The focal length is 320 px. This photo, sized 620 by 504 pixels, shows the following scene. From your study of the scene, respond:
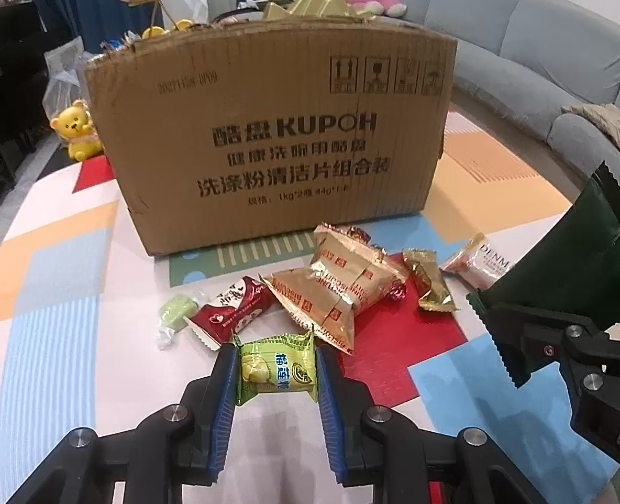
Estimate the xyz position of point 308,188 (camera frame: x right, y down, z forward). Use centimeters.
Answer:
(-0.1, -4.4, 21.9)

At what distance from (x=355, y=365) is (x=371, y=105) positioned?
6.21 inches

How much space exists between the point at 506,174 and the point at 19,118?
221.0cm

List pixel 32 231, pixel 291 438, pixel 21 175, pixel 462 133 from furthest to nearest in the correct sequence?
pixel 21 175
pixel 462 133
pixel 32 231
pixel 291 438

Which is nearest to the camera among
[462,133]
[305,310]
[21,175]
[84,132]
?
[305,310]

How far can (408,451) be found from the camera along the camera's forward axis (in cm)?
6.3

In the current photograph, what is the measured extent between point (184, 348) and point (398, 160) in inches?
7.60

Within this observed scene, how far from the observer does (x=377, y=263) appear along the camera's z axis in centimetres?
19.8

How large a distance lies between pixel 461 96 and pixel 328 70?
3.710ft

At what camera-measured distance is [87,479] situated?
0.044 m

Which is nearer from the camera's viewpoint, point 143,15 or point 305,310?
point 305,310

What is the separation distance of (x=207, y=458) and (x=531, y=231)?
33.1cm

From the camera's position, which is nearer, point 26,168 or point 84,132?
point 84,132

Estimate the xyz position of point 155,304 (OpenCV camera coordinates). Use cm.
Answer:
(-10.7, 3.6, 20.4)

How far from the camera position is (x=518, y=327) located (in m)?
0.112

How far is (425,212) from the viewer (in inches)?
10.88

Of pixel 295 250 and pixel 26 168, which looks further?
pixel 26 168

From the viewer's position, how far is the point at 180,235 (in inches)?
8.56

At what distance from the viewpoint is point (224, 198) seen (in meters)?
0.207

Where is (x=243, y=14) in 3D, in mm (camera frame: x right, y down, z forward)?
(-364, -1498, 1586)

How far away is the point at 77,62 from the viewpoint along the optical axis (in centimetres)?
39.1

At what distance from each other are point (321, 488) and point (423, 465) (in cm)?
10.2

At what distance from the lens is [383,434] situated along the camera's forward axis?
0.069 meters
